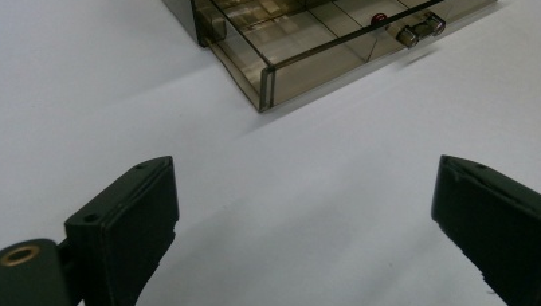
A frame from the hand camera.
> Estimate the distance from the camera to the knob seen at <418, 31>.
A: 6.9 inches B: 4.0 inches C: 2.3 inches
A
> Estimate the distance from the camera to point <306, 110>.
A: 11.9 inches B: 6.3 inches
B
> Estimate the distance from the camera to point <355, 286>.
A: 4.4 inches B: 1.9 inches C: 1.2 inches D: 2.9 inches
A
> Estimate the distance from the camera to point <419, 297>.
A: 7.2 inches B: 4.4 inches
B
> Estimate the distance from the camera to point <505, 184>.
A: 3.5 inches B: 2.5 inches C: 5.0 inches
B
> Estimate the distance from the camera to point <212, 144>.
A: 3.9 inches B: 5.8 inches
B
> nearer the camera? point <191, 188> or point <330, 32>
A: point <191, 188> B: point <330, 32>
A
